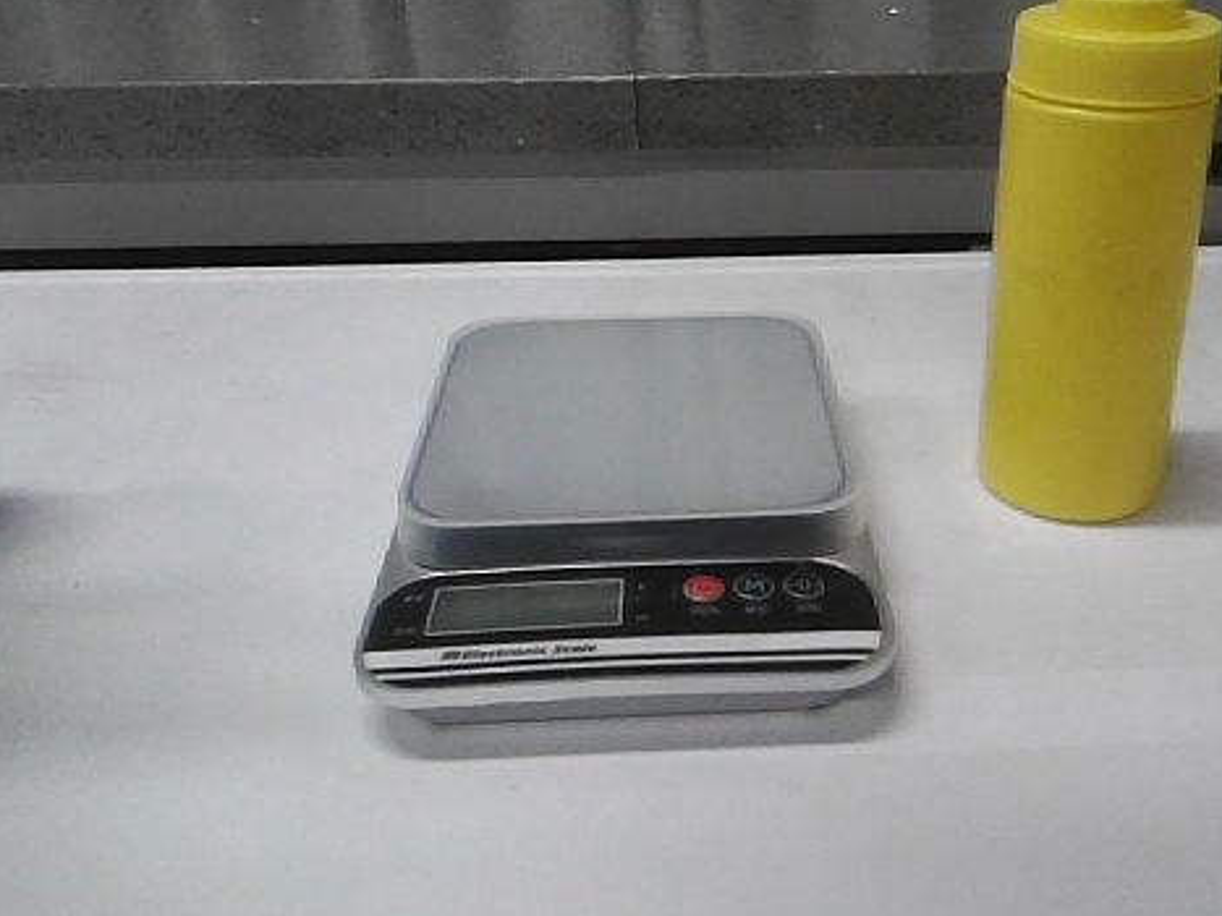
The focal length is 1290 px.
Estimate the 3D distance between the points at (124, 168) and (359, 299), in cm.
15.6
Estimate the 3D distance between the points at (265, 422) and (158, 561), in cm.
9.6
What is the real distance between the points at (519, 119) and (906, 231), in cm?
20.8
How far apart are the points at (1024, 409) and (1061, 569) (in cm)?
5.4
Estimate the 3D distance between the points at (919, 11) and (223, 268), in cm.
79.1
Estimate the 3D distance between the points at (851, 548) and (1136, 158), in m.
0.144
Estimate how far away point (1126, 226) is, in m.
0.391
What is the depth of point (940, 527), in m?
0.430
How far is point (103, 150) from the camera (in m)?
0.639
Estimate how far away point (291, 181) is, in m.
0.662
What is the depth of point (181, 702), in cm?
35.6
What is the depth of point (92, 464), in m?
0.477
